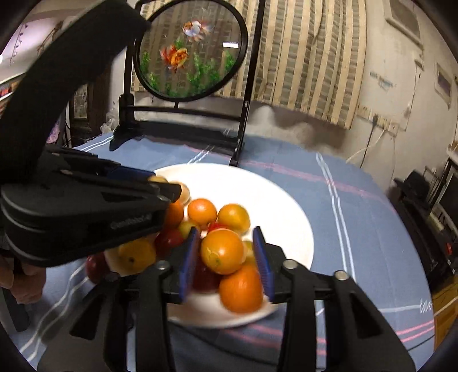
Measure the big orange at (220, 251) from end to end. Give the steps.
True size ≈ 3.1 cm
Opposite edges: (203, 262), (241, 240)
Apparent size = √((241 - 203)² + (262 - 240)²) = 44 px
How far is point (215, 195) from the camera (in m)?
0.278
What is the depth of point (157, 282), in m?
0.063
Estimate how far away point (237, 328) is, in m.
0.120
